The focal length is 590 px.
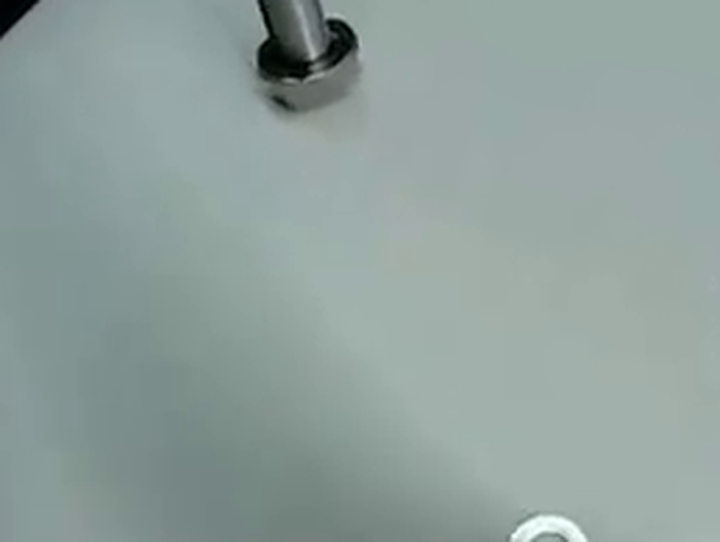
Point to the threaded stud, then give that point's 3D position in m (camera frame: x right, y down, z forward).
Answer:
(290, 6), at (-0.024, -0.083, 0.172)

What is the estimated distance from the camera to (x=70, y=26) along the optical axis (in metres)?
0.292

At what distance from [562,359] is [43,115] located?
0.254m

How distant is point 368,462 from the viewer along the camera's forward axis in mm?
138

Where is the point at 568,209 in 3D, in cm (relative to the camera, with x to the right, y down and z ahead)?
(5.9, -1.9, 16.1)

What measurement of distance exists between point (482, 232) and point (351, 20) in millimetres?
118

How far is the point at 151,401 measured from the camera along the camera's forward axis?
15.9 centimetres

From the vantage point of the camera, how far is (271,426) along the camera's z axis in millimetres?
148

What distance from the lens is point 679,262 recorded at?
0.479ft

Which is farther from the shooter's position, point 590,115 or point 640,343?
point 590,115

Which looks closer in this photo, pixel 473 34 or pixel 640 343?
pixel 640 343

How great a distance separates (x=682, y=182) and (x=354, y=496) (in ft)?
0.431

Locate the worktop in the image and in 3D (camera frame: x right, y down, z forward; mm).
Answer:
(704, 107), at (114, -61, 172)

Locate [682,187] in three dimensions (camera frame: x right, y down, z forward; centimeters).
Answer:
(9.5, -2.8, 15.8)

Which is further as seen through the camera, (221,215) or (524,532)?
(221,215)

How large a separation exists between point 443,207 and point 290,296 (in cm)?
5.1

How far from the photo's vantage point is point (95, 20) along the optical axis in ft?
0.936

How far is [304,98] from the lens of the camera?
0.198 meters

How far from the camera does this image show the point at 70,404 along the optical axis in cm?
16.6
